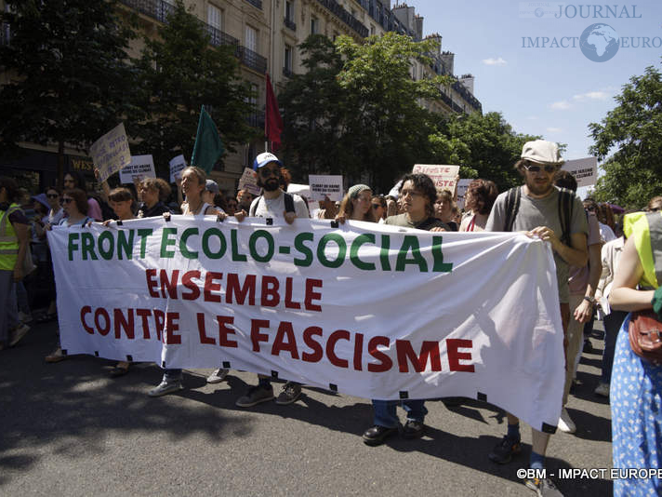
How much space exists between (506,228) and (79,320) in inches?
162

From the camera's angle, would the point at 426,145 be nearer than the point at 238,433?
No

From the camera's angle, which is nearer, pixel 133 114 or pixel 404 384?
pixel 404 384

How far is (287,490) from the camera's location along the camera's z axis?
9.20 feet

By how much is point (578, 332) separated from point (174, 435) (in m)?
3.27

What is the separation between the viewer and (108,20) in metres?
12.2

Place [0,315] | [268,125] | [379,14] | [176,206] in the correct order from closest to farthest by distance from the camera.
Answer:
[0,315] → [176,206] → [268,125] → [379,14]

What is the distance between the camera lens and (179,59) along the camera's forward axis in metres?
17.8

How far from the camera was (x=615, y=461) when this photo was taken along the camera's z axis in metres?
2.05

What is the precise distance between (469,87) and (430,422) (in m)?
80.3

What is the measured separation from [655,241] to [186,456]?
9.53 feet

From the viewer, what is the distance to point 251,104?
19.2 m

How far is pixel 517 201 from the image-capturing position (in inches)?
128

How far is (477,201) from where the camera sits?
442 cm

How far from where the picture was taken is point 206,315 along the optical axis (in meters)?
4.17

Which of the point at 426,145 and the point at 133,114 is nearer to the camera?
the point at 133,114

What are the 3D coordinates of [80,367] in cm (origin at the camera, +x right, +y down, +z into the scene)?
(-254, 120, 491)

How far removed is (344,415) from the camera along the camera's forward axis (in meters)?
3.92

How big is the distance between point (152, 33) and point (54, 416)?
2176cm

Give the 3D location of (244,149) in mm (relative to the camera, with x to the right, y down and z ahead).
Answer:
(-4845, -5579, 27297)

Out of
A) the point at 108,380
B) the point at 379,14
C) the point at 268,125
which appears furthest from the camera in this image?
the point at 379,14

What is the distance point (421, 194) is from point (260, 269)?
4.75ft

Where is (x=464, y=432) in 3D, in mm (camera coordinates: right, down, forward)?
(1021, 1405, 3707)
